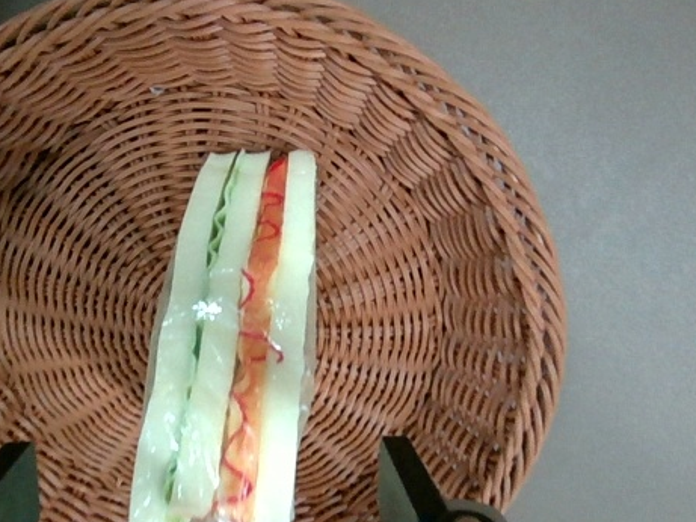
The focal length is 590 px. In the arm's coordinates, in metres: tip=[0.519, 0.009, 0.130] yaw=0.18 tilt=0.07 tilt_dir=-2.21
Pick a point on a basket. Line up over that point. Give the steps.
Basket: pixel (435, 233)
Where the gripper would land: (252, 405)
Offset right in the picture: about 0.073 m
Offset up in the picture: about 0.039 m
Picture right, in the arm's axes = (cos(yaw), sin(yaw)) = (cos(0.18), sin(0.18)) = (0.984, 0.179)
Picture up, in the arm's axes = (-sin(yaw), cos(yaw)) = (-0.179, 0.984)
Move = offset right * picture right + offset up * picture up = 0.073 * (0.984, 0.179) + 0.039 * (-0.179, 0.984) = (0.065, 0.051) m
Goal = tip + move = (0.519, 0.009) + (0.065, 0.051) = (0.584, 0.060) m
Distance to move = sqrt(0.065^2 + 0.051^2) = 0.083 m
Lined up before moving (within 0.02 m)? 0.083 >= 0.02, so no
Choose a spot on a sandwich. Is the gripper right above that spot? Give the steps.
Sandwich: pixel (231, 368)
Where the gripper would land: (252, 405)
Offset right in the picture: about -0.008 m
Offset up in the picture: about 0.008 m
Picture right, in the arm's axes = (cos(yaw), sin(yaw)) = (cos(0.18), sin(0.18)) = (0.984, 0.179)
Picture up, in the arm's axes = (-sin(yaw), cos(yaw)) = (-0.179, 0.984)
Move = offset right * picture right + offset up * picture up = -0.008 * (0.984, 0.179) + 0.008 * (-0.179, 0.984) = (-0.009, 0.006) m
Goal = tip + move = (0.519, 0.009) + (-0.009, 0.006) = (0.510, 0.015) m
Distance to move = sqrt((-0.009)^2 + 0.006^2) = 0.011 m
Lined up (within 0.02 m)? 0.011 < 0.02, so yes
